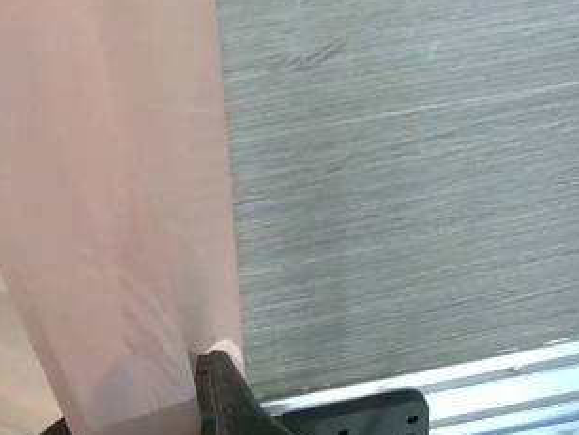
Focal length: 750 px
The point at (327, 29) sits 0.312 metres from the camera.
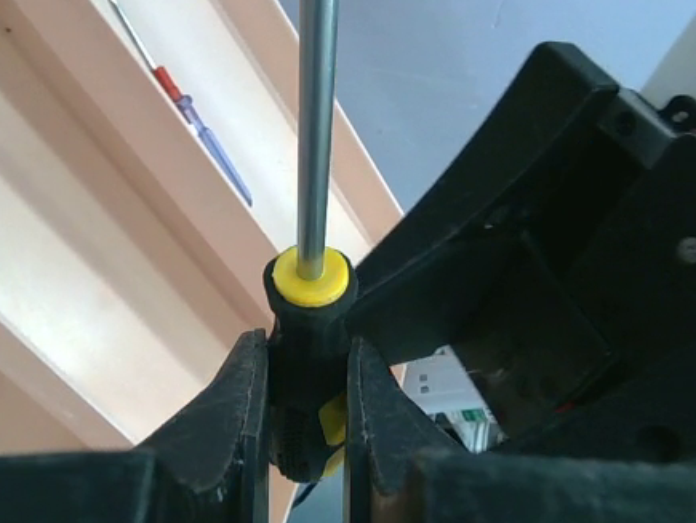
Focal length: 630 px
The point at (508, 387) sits 0.189 metres from the camera.
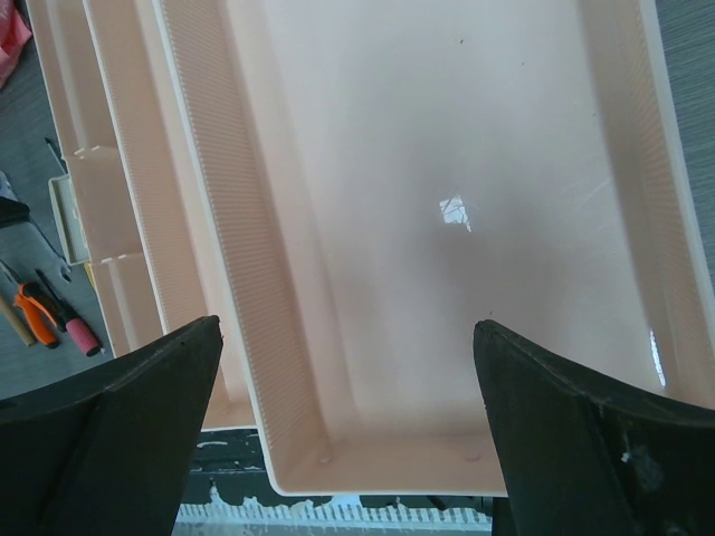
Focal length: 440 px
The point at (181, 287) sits 0.313 metres from the camera.
